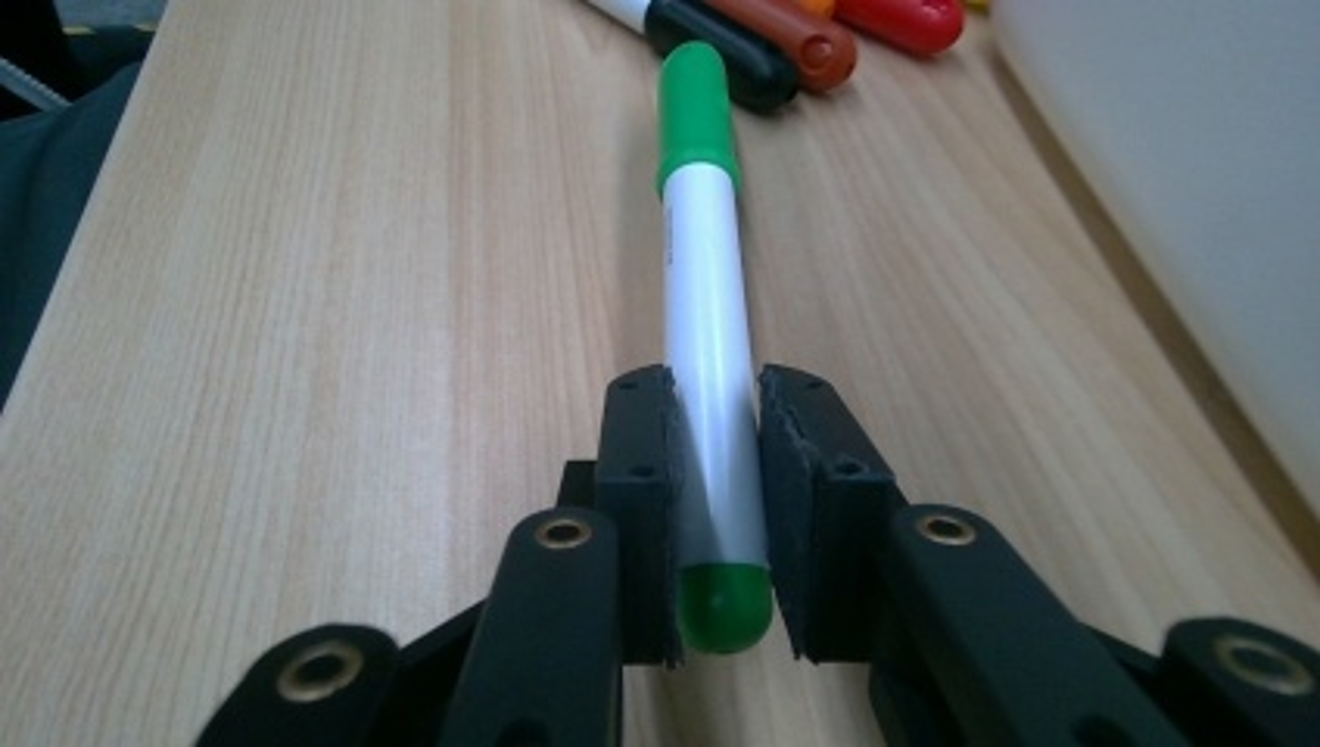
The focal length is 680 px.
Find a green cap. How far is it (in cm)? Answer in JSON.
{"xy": [695, 85], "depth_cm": 16.2}
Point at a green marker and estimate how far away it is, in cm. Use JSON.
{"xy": [726, 605], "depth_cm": 8.2}
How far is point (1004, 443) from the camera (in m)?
0.129
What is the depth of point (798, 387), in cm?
9.2
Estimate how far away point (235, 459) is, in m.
0.123
